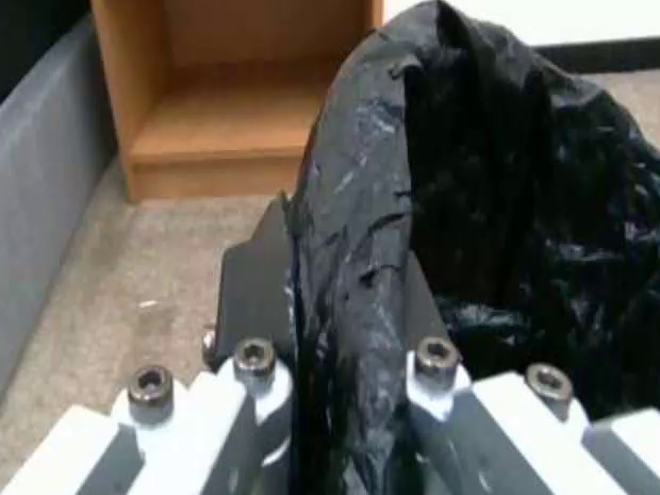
Question: Does point column 96, row 198 appear deeper in the image than the crinkly black bag located at column 562, row 208?
Answer: Yes.

Question: Depth to point column 386, row 278, please. Give it in inches. Roughly is fine.
Answer: 4

Question: What's the distance from my viewpoint to point column 16, row 377? Give it in inches. Roughly is fine.
Answer: 22

Question: closer to camera: point column 141, row 132 or point column 61, row 112?
Answer: point column 61, row 112

Question: Find the depth of point column 273, row 96. Give it in inches. Roughly is fine.
Answer: 36

